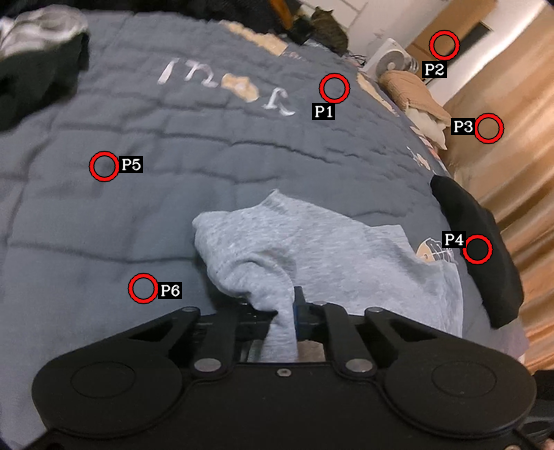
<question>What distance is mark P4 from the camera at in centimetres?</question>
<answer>About 40.7 cm.</answer>
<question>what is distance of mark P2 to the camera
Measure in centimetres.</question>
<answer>I'd estimate 120.3 cm.</answer>
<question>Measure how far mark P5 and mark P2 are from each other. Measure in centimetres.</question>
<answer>My estimate is 204.9 cm.</answer>
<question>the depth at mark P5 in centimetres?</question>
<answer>Approximately 14.5 cm.</answer>
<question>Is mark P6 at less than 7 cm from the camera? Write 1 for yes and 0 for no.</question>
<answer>0</answer>
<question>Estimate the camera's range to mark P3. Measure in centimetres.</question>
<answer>Depth: 107.7 cm.</answer>
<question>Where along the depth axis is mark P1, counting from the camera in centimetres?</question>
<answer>Its depth is about 54.4 cm.</answer>
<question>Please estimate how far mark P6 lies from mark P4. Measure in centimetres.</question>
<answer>Straight line: 53.8 cm.</answer>
